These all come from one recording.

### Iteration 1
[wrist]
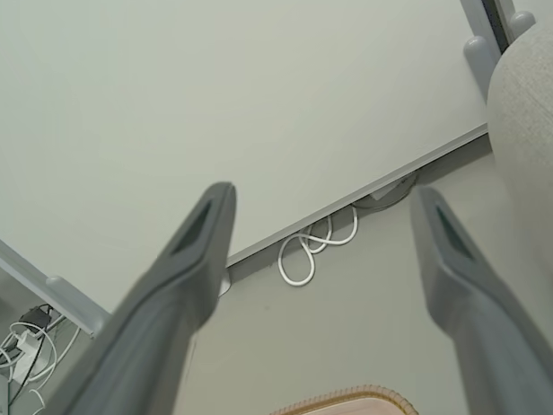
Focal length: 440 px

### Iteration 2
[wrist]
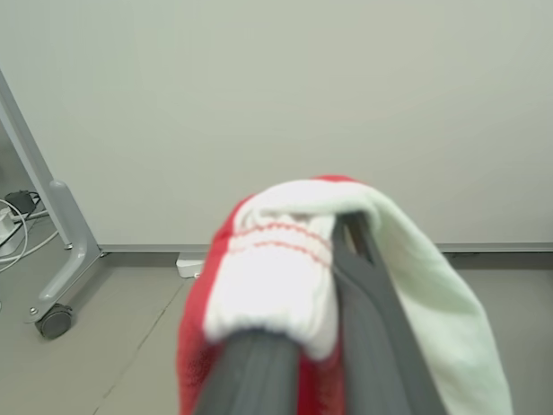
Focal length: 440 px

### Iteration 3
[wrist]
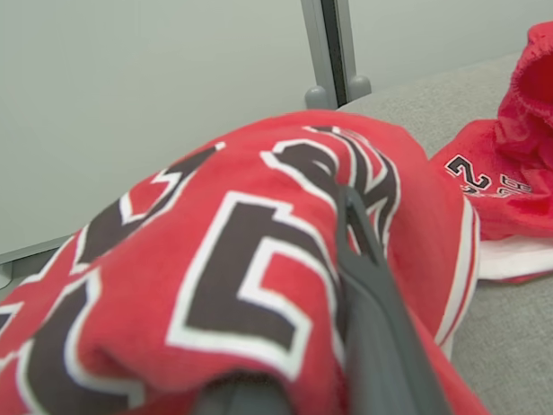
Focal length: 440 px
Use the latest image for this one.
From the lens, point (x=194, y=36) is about 66.8cm away.
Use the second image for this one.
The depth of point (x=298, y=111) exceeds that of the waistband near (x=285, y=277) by 61.7cm.
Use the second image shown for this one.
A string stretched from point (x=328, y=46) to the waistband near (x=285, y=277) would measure 60.0cm.
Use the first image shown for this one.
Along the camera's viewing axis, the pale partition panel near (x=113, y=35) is 68.1cm out.
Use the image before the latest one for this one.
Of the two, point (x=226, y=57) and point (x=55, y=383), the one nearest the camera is point (x=226, y=57).
